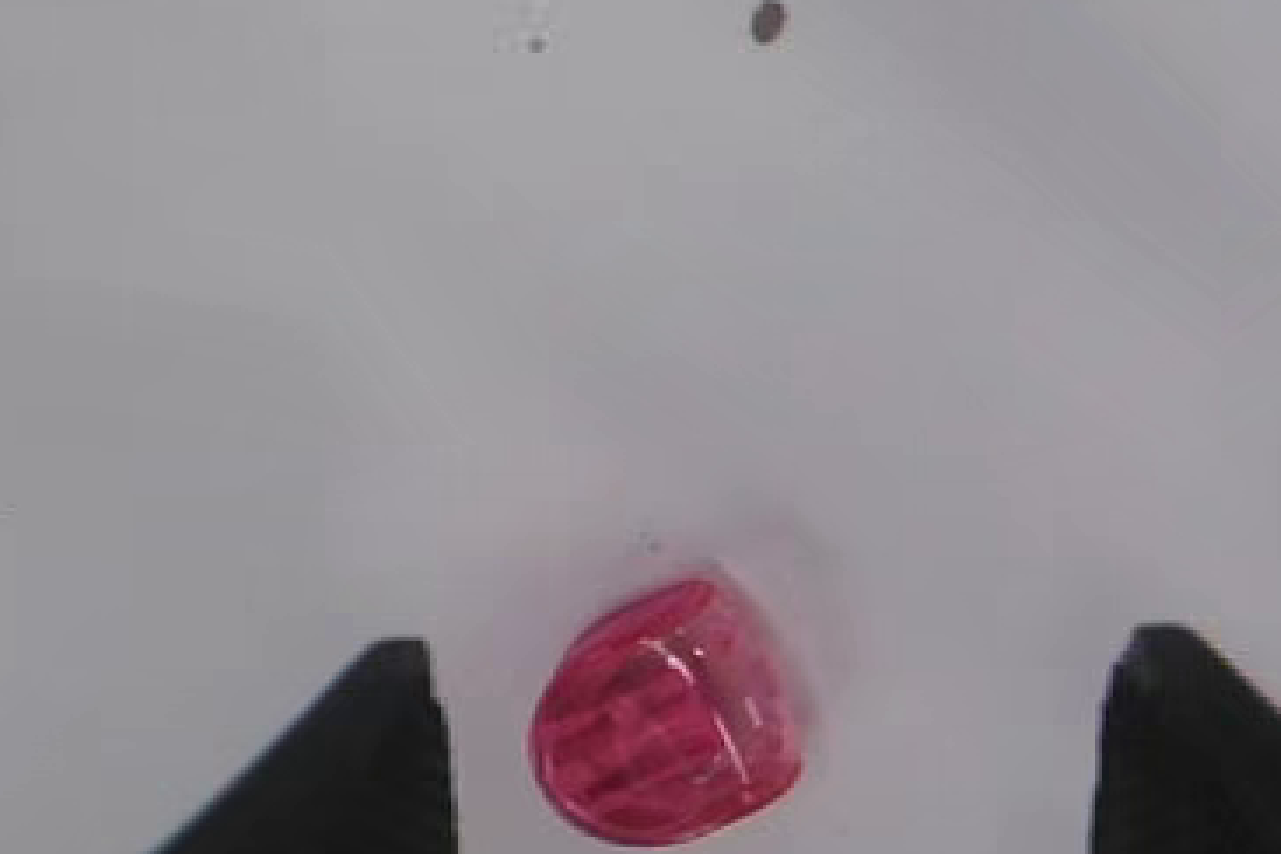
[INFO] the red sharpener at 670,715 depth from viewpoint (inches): 10.9
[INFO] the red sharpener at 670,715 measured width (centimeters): 4.4
